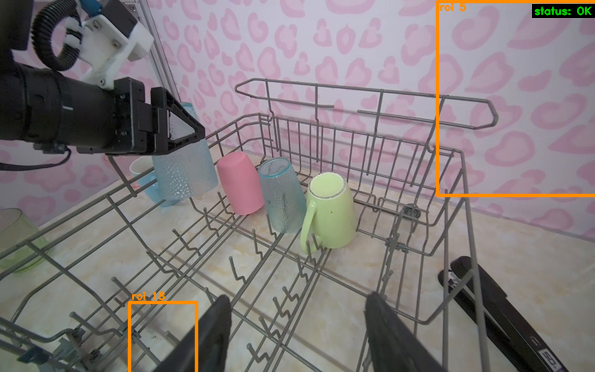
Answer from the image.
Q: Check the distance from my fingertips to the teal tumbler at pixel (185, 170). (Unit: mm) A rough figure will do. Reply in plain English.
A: The gap from the gripper tips to the teal tumbler at pixel (185, 170) is around 252 mm.
